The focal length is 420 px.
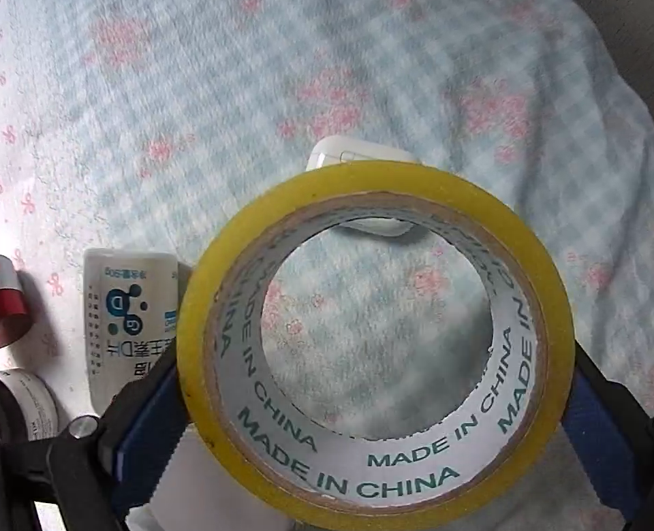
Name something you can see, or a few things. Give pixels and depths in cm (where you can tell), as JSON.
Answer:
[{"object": "white bottle", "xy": [127, 323], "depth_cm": 17.2}, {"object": "yellow tape roll", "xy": [372, 500], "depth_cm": 9.6}, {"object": "black-lidded jar", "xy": [8, 404]}]

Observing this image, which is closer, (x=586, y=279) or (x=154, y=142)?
(x=586, y=279)

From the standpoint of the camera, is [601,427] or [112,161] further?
[112,161]

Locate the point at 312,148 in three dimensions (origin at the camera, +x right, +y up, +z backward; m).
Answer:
(-0.008, 0.062, -0.215)

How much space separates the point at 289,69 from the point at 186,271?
0.126 m

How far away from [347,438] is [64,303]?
195 millimetres

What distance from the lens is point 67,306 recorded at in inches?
8.64

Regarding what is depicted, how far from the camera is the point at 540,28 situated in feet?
0.693

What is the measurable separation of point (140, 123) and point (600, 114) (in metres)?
0.280

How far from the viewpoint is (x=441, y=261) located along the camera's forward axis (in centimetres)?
20.3

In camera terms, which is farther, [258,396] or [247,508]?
[247,508]

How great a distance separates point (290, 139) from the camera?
0.709 feet

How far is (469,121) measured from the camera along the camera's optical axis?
0.678 feet

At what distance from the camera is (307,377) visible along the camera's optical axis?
0.674 feet

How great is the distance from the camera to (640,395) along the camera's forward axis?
0.184 meters

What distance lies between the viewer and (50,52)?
23.6 centimetres

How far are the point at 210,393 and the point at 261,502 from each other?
88 mm

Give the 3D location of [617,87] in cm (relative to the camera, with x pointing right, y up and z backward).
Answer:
(19.3, 11.6, -21.1)
